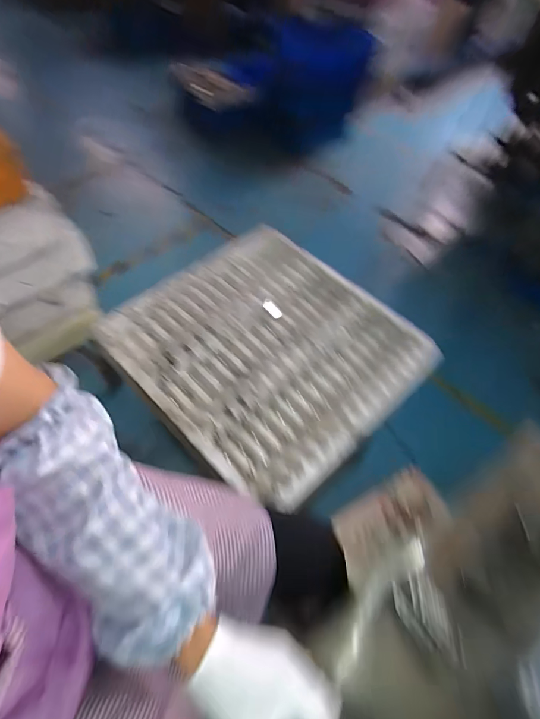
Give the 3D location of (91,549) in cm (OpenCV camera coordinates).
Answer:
(-14.0, 14.9, 31.4)

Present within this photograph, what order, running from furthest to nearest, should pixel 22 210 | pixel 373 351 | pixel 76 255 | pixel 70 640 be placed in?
pixel 373 351
pixel 76 255
pixel 22 210
pixel 70 640

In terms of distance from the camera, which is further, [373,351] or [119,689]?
[373,351]

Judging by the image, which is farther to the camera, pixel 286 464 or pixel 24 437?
pixel 286 464

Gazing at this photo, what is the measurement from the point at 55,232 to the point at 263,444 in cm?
53.7

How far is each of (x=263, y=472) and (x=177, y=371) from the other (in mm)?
274

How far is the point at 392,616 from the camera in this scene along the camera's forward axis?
1.422ft

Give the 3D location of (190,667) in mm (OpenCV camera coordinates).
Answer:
(-59, 228, 297)

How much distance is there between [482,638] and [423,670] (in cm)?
6.7

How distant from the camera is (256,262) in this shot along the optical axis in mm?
1076

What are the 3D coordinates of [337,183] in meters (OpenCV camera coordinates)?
(0.456, -1.187, 2.710)

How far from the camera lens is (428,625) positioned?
358mm

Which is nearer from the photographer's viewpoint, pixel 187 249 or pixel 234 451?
pixel 234 451

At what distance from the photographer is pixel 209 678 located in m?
0.29

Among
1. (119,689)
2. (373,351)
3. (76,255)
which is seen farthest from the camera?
(373,351)

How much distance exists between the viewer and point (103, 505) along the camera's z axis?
32.5 centimetres

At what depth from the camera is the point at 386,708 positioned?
385mm

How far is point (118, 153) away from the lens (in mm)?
2486

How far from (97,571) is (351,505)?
25.75 inches

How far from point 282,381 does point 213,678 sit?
0.57m

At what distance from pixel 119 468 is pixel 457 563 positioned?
0.36 m

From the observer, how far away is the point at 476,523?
45.2 cm

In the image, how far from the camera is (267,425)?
2.580 feet
